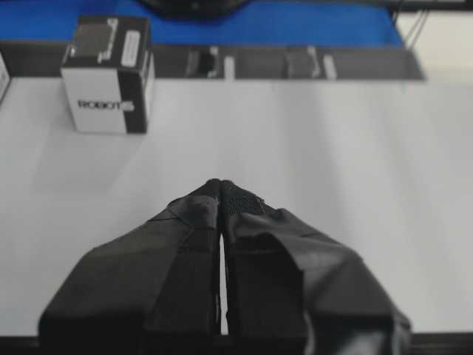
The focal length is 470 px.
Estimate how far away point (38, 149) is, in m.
0.308
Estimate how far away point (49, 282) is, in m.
0.247
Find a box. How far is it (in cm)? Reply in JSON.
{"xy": [107, 75], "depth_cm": 27.9}
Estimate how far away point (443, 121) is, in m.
0.343
